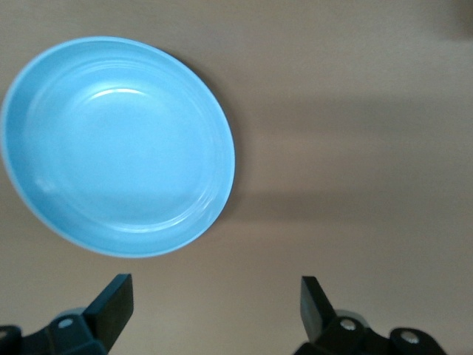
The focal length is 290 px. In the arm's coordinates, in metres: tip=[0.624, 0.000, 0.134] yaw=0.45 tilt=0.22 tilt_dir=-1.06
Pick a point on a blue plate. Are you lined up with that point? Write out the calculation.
Blue plate: at (119, 151)
Going straight down, the gripper lands at: (223, 204)
Gap right in the picture ≈ -0.095 m
Gap up in the picture ≈ 0.048 m
Picture right, in the arm's axes = (cos(yaw), sin(yaw)) = (cos(0.45), sin(0.45)) = (0.900, 0.435)
Picture up, in the arm's axes = (-sin(yaw), cos(yaw)) = (-0.435, 0.900)
Move = gap right * picture right + gap up * picture up = -0.095 * (0.900, 0.435) + 0.048 * (-0.435, 0.900) = (-0.106, 0.002) m
Goal = tip + move = (0.624, 0.000) + (-0.106, 0.002) = (0.518, 0.002) m
Distance to move = sqrt((-0.106)^2 + 0.002^2) = 0.106 m
Lined up (within 0.02 m)? 0.106 >= 0.02, so no
